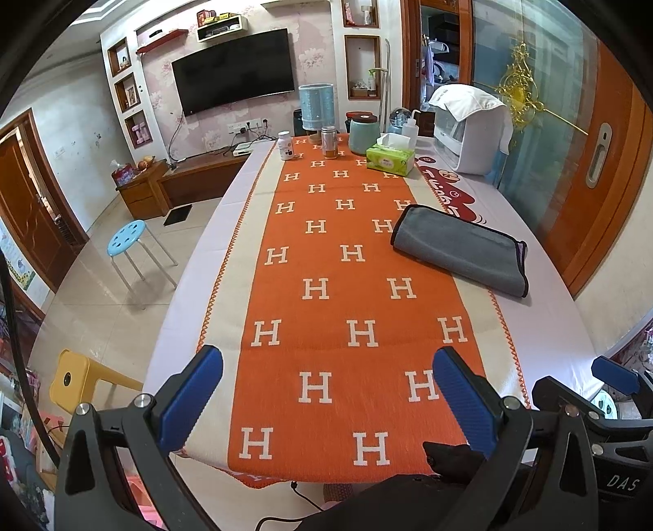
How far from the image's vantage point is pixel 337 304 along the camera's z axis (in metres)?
0.412

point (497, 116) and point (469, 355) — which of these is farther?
point (497, 116)

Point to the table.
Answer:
[543,322]

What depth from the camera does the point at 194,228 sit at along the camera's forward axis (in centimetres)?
190.4

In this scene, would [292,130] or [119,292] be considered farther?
[292,130]

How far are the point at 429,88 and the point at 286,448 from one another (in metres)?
2.035

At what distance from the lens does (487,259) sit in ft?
1.433

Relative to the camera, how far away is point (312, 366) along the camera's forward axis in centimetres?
34.5

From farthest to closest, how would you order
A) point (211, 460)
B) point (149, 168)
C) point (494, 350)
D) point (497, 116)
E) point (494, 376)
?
point (149, 168), point (497, 116), point (494, 350), point (494, 376), point (211, 460)

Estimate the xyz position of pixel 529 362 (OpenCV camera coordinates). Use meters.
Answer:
(0.342, 0.144, 0.299)

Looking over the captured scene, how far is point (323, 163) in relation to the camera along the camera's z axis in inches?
30.66

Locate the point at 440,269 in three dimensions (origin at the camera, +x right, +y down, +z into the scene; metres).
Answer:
(0.220, -0.013, 0.444)

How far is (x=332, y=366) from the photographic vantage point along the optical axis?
0.343 meters

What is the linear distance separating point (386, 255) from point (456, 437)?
0.346 metres

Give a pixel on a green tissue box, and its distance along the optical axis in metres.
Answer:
(389, 159), 0.670 metres

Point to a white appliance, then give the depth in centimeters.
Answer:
[469, 130], 57.4 centimeters

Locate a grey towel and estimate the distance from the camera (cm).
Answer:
[461, 248], 46.1 cm

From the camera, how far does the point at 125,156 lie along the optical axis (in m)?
1.974

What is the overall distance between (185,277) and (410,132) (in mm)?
861

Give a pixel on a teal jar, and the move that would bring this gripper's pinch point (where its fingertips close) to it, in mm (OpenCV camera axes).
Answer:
(363, 133), offset (127, -515, 610)

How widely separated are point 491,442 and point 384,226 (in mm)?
518

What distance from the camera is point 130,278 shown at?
1593 millimetres
